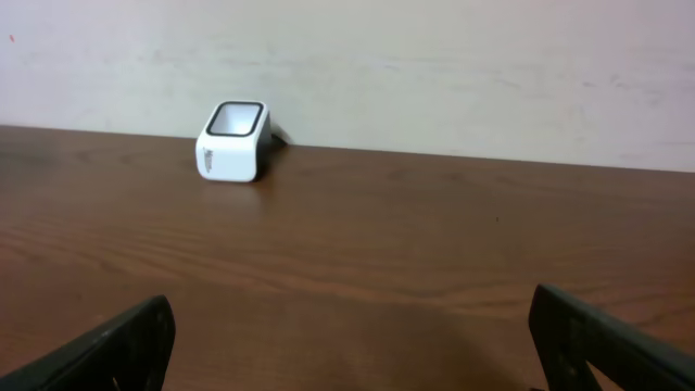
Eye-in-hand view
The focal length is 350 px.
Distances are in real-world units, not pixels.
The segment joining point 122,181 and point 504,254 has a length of 20 inches.
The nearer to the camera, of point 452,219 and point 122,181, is point 452,219.
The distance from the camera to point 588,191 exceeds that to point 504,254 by 5 inches.
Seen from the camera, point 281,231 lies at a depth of 16 inches.
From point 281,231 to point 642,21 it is 22 inches.
